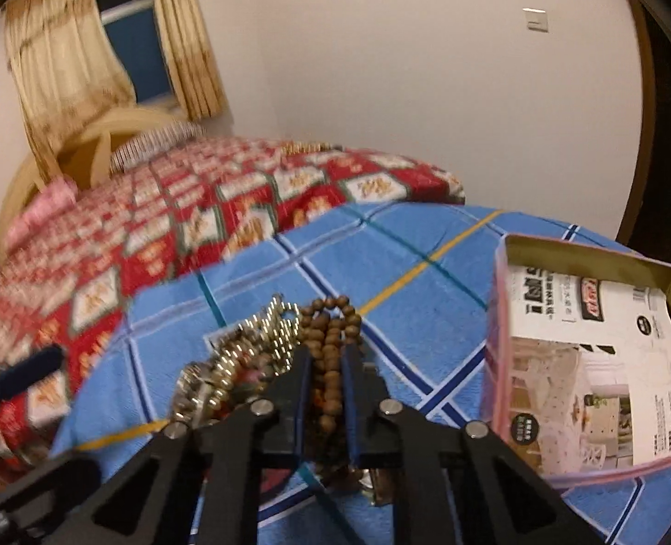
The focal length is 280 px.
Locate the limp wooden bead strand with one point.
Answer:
(331, 336)

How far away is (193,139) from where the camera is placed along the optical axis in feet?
4.649

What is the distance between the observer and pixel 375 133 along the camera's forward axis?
1.430 m

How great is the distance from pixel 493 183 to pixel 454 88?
457 millimetres

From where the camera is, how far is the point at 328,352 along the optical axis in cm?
11.8

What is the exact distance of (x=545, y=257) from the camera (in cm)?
16.0

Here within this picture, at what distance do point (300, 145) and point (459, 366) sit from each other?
0.625 meters

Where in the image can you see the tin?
(654, 267)

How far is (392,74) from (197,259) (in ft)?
4.421

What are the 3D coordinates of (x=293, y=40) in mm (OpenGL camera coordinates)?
(-247, 1511, -1363)

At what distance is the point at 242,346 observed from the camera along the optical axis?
0.494 ft

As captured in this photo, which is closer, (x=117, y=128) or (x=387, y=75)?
(x=387, y=75)

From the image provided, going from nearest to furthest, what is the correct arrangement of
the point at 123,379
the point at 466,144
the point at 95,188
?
the point at 123,379
the point at 466,144
the point at 95,188

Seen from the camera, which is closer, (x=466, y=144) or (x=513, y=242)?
(x=513, y=242)

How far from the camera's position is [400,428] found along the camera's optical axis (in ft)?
0.208

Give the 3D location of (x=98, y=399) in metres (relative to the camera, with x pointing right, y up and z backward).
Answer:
(-0.170, -0.091, -0.133)

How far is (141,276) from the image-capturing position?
270mm

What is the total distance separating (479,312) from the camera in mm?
171

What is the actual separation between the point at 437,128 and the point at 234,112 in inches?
60.30
